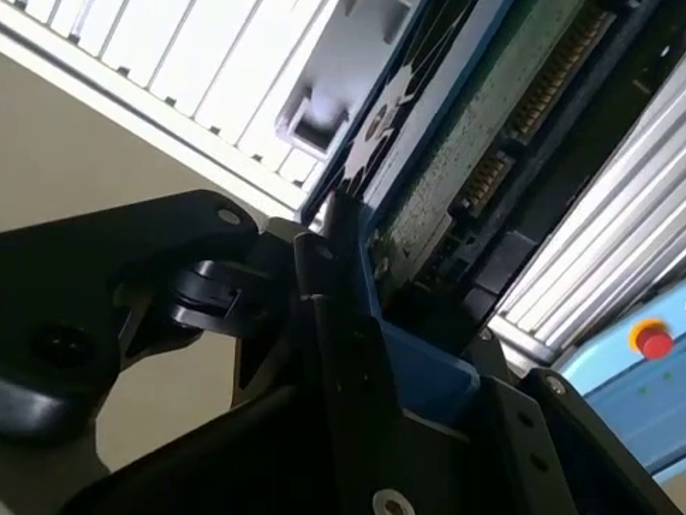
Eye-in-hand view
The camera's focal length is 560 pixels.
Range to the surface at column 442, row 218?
~119 mm
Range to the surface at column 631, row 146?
~466 mm
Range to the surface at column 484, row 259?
~118 mm
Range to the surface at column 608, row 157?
~109 mm
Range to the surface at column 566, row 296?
~532 mm
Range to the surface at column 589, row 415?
~112 mm
